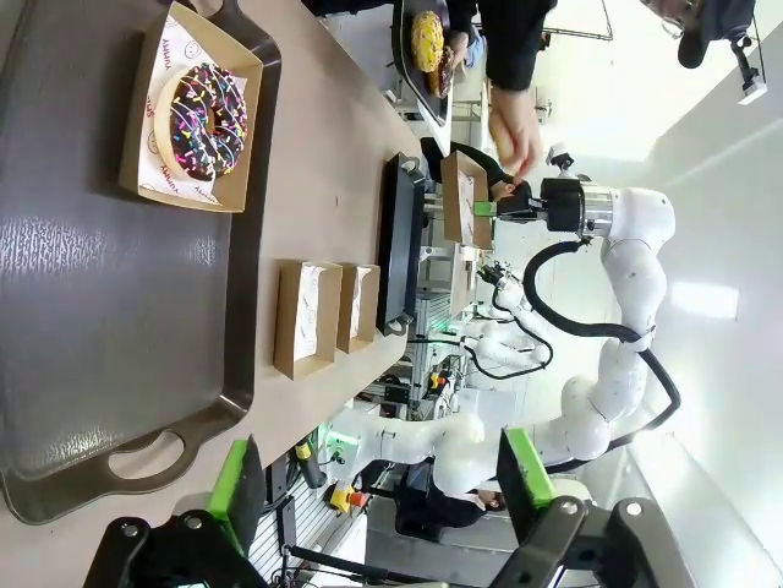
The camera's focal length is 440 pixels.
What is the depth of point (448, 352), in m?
2.993
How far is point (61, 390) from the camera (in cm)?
23.4
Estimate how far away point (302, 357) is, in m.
0.605
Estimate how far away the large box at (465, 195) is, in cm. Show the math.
True size ≈ 13.9 cm
Edges: (463, 154), (468, 246)
Size in the image = √((468 − 463)² + (246 − 154)²) = 92 px
Depth = focal length × true size ÷ size in the image = 440 × 13.9 ÷ 92 = 66.5 cm
